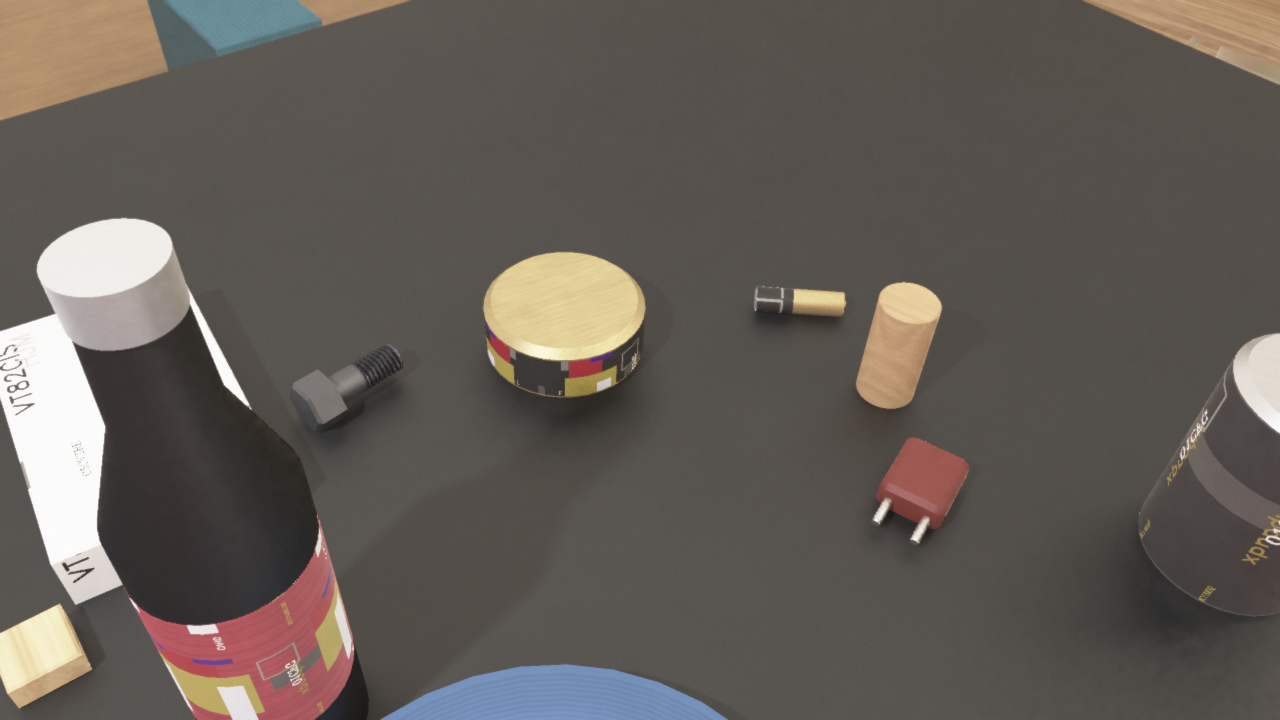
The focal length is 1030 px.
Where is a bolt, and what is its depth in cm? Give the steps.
Position in the image: (342, 387)
Edge pixels: (298, 412), (397, 352)
Size in pixels = sqrt((397 - 298)^2 + (412 - 352)^2) = 116 px
Real size: about 5.7 cm
Depth = focal length * real size / size in pixels = 1030 * 5.7 / 116 = 50.6 cm
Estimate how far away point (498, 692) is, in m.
0.401
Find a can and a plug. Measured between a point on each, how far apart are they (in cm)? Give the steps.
Can: pixel (564, 324), depth: about 52.7 cm
Plug: pixel (921, 486), depth: about 48.4 cm
Difference in the image plane: about 18.7 cm
Depth difference = 52.7 - 48.4 = 4.3 cm
Straight-line distance = sqrt(difference in the image plane^2 + depth difference^2) = sqrt(18.7^2 + 4.3^2) = 19.2 cm
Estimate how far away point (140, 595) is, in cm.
30.1
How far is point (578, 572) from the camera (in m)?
0.462
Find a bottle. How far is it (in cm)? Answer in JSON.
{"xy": [200, 494], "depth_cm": 28.3}
